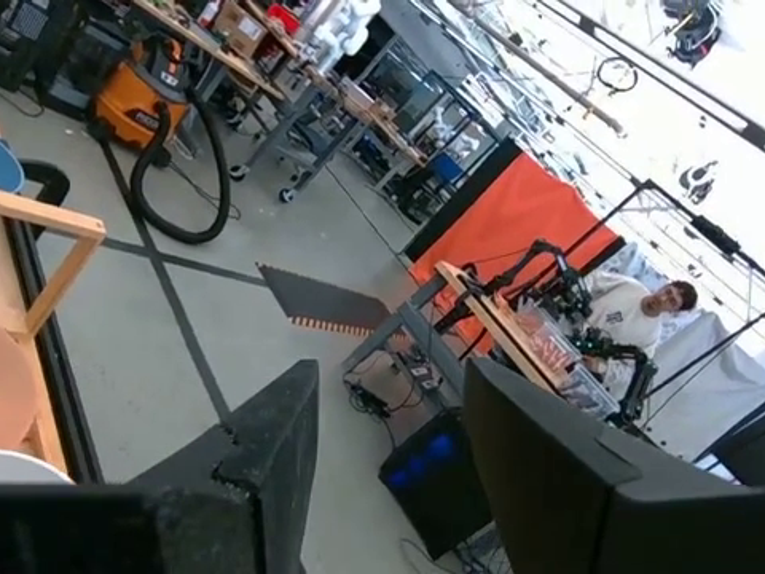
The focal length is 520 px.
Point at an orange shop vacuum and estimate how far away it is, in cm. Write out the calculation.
Position in the image: (144, 101)
Edge pixels: (127, 54), (191, 243)
Size in the image = √((191 - 127)² + (243 - 54)²) = 200 px
True size ≈ 103.3 cm
Depth = focal length · true size / size in the image = 520 · 103.3 / 200 = 268.6 cm
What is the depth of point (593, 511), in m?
0.061
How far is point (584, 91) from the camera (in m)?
4.367
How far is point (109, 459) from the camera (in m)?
1.462
